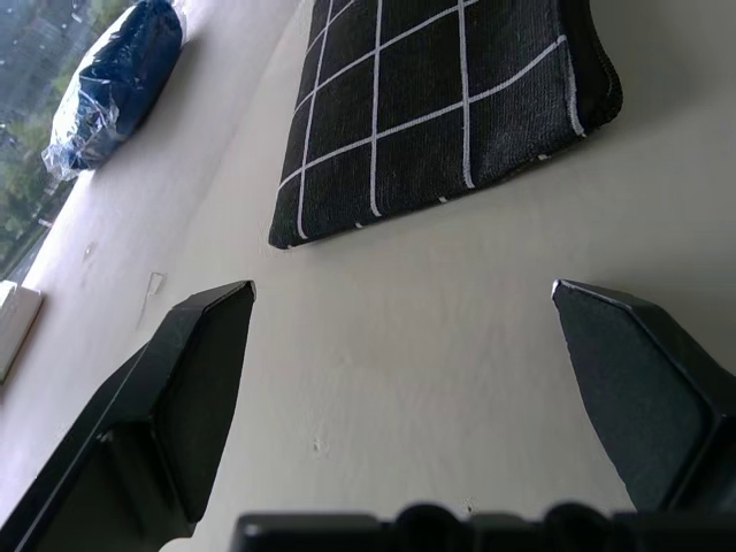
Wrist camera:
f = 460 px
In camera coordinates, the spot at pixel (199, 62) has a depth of 38.5 centimetres.
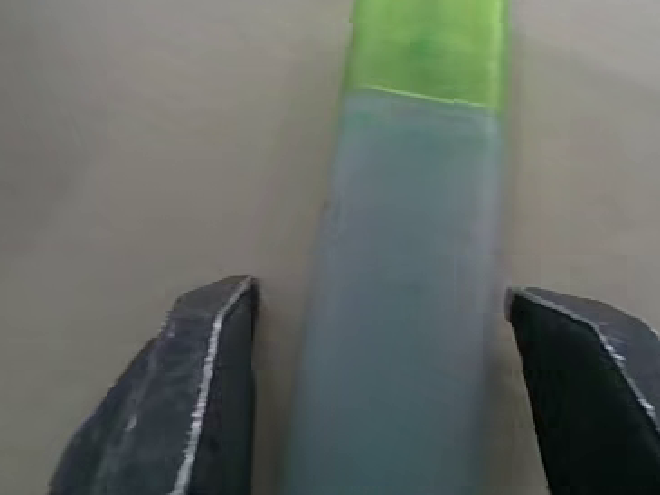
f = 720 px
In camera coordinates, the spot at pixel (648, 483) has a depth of 6.5 centimetres.
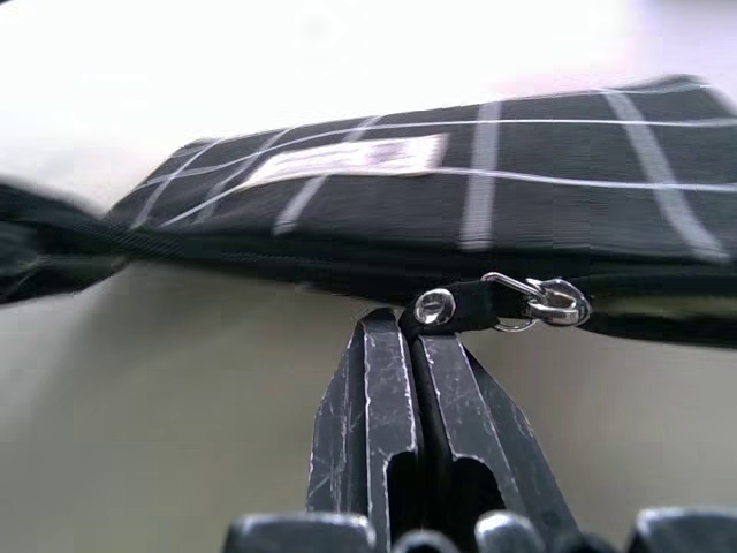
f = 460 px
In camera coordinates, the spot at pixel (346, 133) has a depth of 15.3 centimetres.
